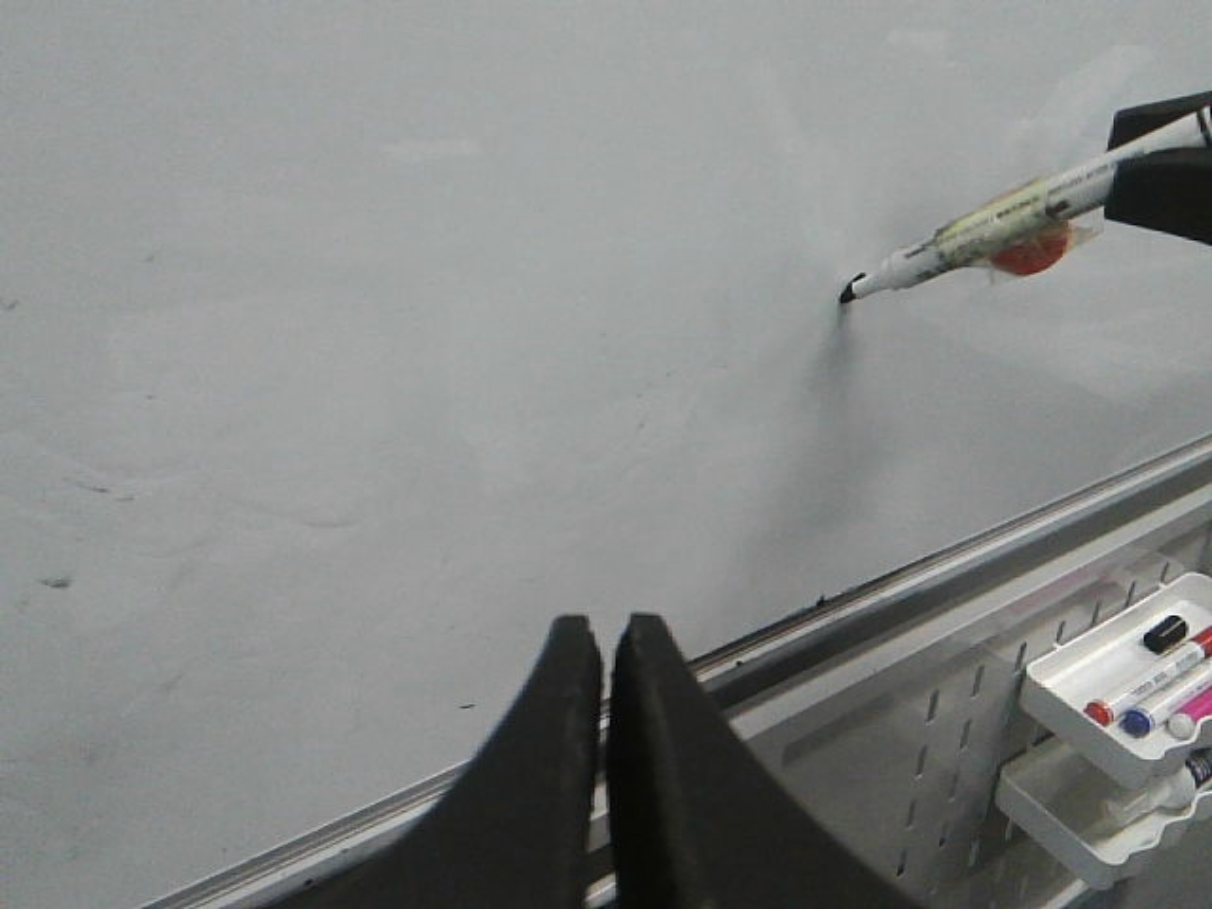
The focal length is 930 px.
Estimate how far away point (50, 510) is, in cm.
23.1
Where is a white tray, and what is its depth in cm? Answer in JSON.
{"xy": [1050, 790], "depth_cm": 61.4}
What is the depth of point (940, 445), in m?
0.430
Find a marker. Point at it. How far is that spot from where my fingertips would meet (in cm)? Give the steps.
Where the fingertips would meet: at (604, 682), depth ≈ 11.6 cm
Marker: at (1036, 209), depth ≈ 30.4 cm
Ahead = object depth − fingertip depth = 30.4 − 11.6 = 18.8 cm
Right of the fingertips ≈ 13.9 cm
Down from the fingertips ≈ -10.0 cm
Straight-line distance = √(ahead² + right² + down²) = √(18.8² + 13.9² + (-10.0)²) = 25.4 cm
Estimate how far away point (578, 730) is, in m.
0.085
